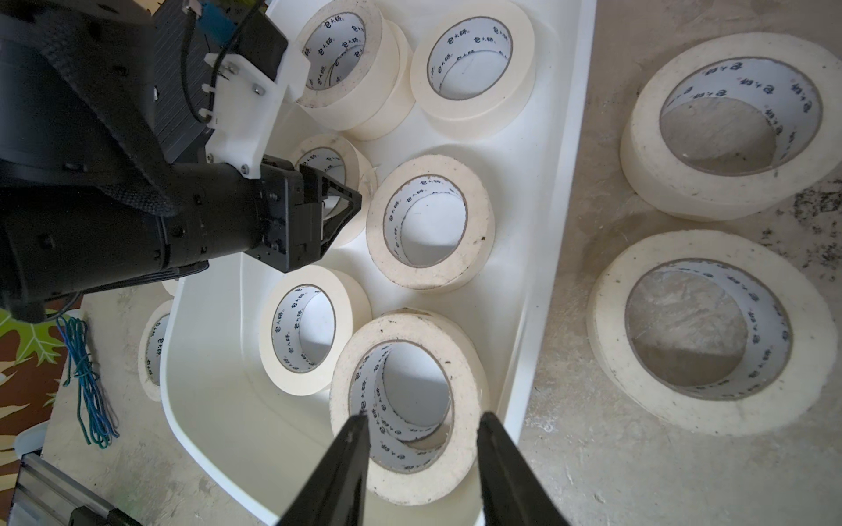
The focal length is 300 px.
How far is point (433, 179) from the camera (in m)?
0.274
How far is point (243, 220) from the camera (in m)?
0.188
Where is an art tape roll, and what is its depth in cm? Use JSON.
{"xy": [694, 194], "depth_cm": 19.6}
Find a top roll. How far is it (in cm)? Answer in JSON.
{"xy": [487, 30], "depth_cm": 28.6}
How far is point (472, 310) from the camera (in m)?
0.270
